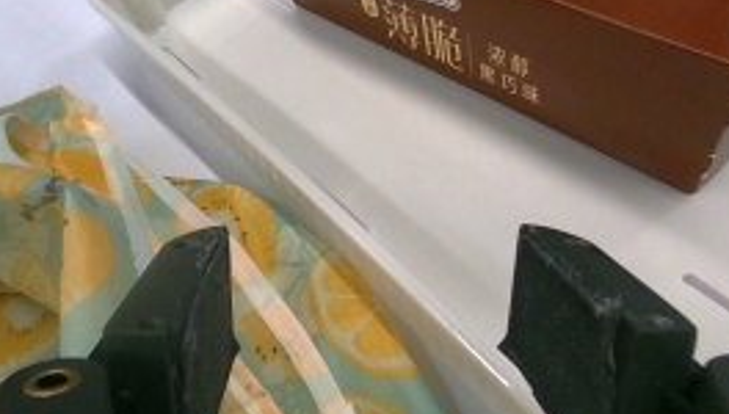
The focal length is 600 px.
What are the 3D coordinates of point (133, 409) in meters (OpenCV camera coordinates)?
(-0.027, 0.024, 0.068)

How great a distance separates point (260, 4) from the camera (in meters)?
0.290

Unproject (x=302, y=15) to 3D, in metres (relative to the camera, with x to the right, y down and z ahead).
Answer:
(-0.029, -0.087, 0.280)

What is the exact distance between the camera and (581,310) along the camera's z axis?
0.082 metres

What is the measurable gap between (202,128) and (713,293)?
0.194 m

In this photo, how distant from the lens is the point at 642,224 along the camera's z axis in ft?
0.624

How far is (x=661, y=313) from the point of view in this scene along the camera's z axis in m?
0.075

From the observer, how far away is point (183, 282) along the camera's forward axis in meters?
0.080

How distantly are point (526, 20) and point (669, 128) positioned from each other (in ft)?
0.171

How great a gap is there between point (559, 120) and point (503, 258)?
5.3 centimetres

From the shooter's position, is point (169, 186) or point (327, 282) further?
point (169, 186)

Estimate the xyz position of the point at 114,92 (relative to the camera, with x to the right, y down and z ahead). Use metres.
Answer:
(-0.116, -0.053, 0.277)

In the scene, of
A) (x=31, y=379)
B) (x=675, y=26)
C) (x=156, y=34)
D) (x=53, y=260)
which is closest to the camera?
(x=31, y=379)

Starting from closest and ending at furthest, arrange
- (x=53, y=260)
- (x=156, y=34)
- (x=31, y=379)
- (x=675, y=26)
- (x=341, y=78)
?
(x=31, y=379)
(x=675, y=26)
(x=53, y=260)
(x=341, y=78)
(x=156, y=34)

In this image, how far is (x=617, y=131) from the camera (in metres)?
0.193

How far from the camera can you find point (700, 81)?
0.160 m

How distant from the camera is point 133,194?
0.191 meters

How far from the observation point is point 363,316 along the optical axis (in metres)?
0.174

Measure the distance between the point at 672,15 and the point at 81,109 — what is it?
193mm

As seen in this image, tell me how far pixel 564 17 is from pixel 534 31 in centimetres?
1.3

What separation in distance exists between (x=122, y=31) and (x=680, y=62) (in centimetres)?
19.5

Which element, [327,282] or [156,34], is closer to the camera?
[327,282]

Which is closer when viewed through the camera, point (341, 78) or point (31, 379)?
point (31, 379)
